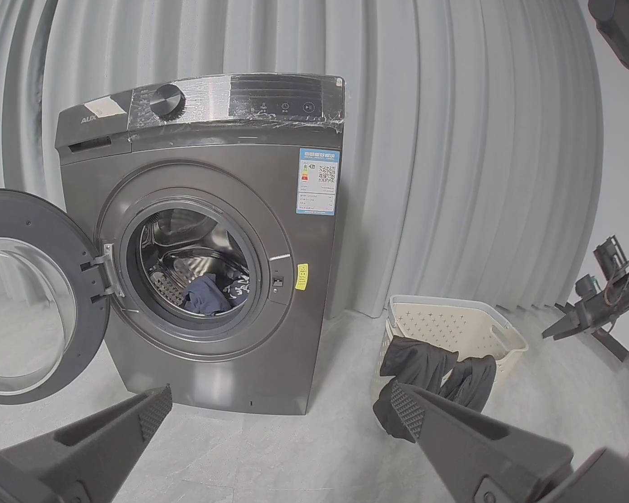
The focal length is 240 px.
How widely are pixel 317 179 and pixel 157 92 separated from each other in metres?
0.321

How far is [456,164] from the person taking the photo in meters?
1.037

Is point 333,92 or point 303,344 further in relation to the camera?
point 303,344

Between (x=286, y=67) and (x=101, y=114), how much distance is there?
2.392 ft

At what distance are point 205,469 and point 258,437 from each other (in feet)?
0.582

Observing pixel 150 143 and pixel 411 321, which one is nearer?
pixel 150 143

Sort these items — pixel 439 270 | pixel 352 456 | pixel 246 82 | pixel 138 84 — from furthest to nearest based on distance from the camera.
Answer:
pixel 439 270, pixel 138 84, pixel 352 456, pixel 246 82

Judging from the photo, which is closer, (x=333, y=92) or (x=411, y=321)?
(x=333, y=92)

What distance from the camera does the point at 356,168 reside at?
3.070 ft

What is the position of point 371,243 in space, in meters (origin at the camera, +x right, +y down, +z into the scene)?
(0.270, -0.041, 1.112)

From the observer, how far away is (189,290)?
0.573 meters

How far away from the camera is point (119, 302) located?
447 millimetres

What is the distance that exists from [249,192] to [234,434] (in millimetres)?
655

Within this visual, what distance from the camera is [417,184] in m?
1.046

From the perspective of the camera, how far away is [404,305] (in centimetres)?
71.5

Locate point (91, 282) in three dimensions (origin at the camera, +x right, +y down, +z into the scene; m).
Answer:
(-0.466, 0.058, 0.358)

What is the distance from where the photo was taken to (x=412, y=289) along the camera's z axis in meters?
1.162

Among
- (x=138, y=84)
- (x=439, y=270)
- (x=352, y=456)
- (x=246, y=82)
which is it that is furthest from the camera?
(x=439, y=270)

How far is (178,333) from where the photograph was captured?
1.581 feet

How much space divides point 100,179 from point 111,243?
0.471ft

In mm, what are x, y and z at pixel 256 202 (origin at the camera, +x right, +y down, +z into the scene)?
(-103, -89, 408)

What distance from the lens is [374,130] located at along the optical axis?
974 millimetres

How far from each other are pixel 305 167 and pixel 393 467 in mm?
778
